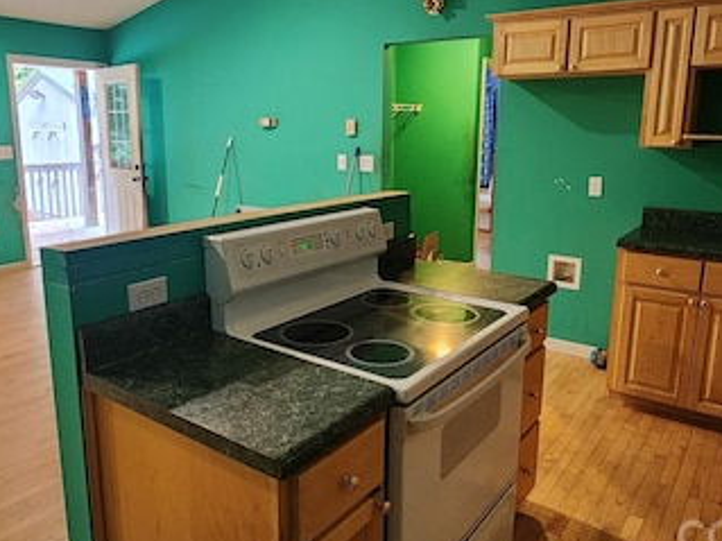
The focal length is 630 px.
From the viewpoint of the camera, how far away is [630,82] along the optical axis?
342 centimetres

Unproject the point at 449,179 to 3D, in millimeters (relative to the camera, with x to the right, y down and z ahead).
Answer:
(788, -813, 5630)

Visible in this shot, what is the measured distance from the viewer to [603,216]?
3685 millimetres

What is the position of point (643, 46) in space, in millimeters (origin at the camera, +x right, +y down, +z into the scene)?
(1366, -1084, 3041)

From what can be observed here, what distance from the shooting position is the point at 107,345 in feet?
4.94

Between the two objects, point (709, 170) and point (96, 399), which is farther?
point (709, 170)

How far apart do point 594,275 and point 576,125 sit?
0.89 meters

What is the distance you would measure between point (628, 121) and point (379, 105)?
1.77 m

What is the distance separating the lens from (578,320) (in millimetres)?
3902

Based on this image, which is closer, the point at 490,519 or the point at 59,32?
the point at 490,519

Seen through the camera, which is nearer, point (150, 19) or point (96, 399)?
point (96, 399)

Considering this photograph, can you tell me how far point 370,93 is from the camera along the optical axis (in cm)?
459

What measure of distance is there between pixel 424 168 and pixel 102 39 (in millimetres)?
3652

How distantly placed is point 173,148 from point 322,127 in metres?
1.95

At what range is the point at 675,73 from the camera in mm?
2996

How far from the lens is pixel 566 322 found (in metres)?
3.94

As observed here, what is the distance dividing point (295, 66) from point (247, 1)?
738 mm

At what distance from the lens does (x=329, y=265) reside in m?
1.98

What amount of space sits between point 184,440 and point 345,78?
385 centimetres

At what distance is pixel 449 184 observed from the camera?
18.5 feet

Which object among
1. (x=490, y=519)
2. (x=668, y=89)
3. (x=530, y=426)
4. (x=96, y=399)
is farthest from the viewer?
(x=668, y=89)

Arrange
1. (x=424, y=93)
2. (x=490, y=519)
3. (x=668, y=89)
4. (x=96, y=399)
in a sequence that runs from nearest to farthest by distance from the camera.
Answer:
(x=96, y=399), (x=490, y=519), (x=668, y=89), (x=424, y=93)

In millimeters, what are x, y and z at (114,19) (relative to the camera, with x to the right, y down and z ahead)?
(-2451, -2498, 6182)
